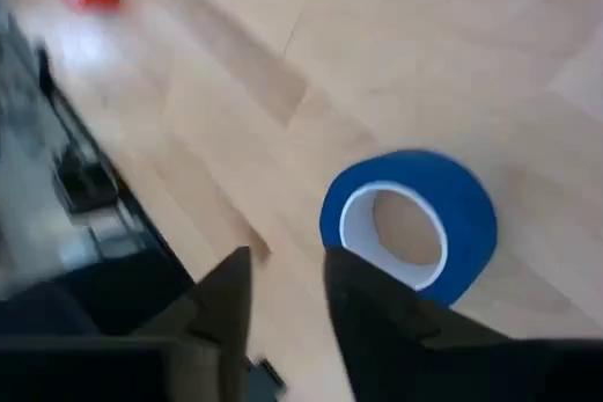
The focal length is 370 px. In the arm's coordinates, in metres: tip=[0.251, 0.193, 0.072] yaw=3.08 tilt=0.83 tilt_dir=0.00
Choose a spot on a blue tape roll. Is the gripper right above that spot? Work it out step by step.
Blue tape roll: at (412, 172)
Spot straight below the gripper: (412, 190)
Error right in the image ≈ 0.007 m
Error up in the image ≈ 0.014 m
Image right, in the arm's axes = (cos(yaw), sin(yaw)) = (cos(3.08), sin(3.08)) = (-0.998, 0.062)
Image up, in the arm's axes = (-sin(yaw), cos(yaw)) = (-0.062, -0.998)
Move = error right × image right + error up × image up = 0.007 × (-0.998, 0.062) + 0.014 × (-0.062, -0.998) = (-0.008, -0.014) m
New position = tip + move = (0.251, 0.193) + (-0.008, -0.014) = (0.243, 0.179) m
Distance to move = √((-0.008)² + (-0.014)²) = 0.016 m
Lined up (within 0.02 m)? 0.016 < 0.02, so yes
